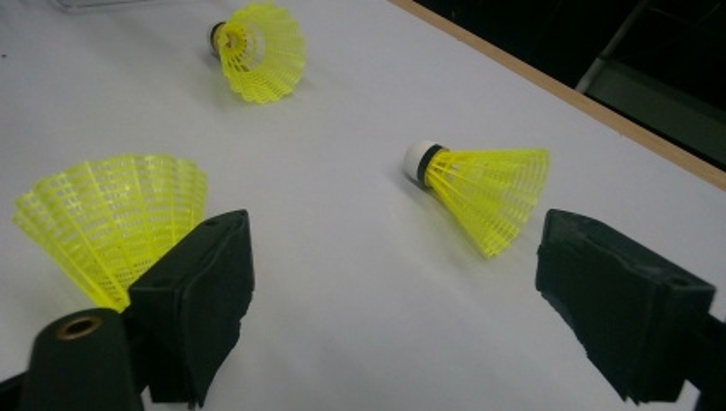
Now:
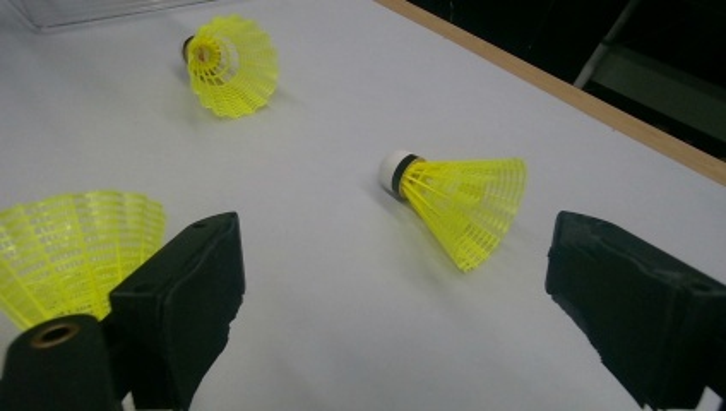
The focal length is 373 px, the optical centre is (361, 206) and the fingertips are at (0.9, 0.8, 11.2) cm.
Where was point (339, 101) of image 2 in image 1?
[361, 93]
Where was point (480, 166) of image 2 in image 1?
[506, 157]
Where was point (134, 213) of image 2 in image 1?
[185, 179]
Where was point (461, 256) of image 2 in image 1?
[484, 243]
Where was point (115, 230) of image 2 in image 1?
[170, 194]
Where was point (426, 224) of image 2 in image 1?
[450, 211]
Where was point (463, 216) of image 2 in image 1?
[486, 205]
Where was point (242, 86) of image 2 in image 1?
[267, 73]
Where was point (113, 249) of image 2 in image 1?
[169, 212]
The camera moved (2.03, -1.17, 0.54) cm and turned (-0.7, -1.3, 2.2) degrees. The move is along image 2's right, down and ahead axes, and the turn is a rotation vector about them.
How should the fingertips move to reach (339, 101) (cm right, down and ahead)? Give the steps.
In image 1: (361, 93)
Lens distortion: small
Without the rotation = (361, 93) rotated by (0.7, 1.3, -2.2) degrees = (365, 88)
Parallax in x = 365 - 339 = 26 px
Pixels from centre = 365 - 361 = 4 px
Depth = (focal length × move right - pixels from centre × move ahead) / parallax = (373 × 2.03 - 4 × 0.54) / 26 = (757.19 - 2.16) / 26 = 755.03 / 26 = 29.0 cm
Right of the camera = (x - centre x) × depth / focal length = (339 - 361) × 29.0 / 373 = -1.7 cm
Down from the camera = (y - centre y) × depth / focal length = (101 - 206) × 29.0 / 373 = -8.2 cm
From the fingertips = (right, down, depth) - fingertips = (-1.7, -8.2, 29.0) - (0.9, 0.8, 11.2) = (-2.6, -9.0, 17.8) cm
Is that point where the fingertips would close? no
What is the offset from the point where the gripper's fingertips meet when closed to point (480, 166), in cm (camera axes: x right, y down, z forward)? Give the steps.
In image 1: (506, 157)
Lens distortion: small
Without the rotation = (506, 157) rotated by (0.7, 1.3, -2.2) degrees = (514, 146)
Parallax in x = 514 - 480 = 34 px
Pixels from centre = 514 - 361 = 153 px
Depth = (focal length × move right - pixels from centre × move ahead) / parallax = (373 × 2.03 - 153 × 0.54) / 34 = (757.19 - 82.62) / 34 = 674.57 / 34 = 19.8 cm
Right of the camera = (x - centre x) × depth / focal length = (480 - 361) × 19.8 / 373 = 6.3 cm
Down from the camera = (y - centre y) × depth / focal length = (166 - 206) × 19.8 / 373 = -2.1 cm
From the fingertips = (right, down, depth) - fingertips = (6.3, -2.1, 19.8) - (0.9, 0.8, 11.2) = (5.4, -2.9, 8.6) cm
Is that point where the fingertips would close? no
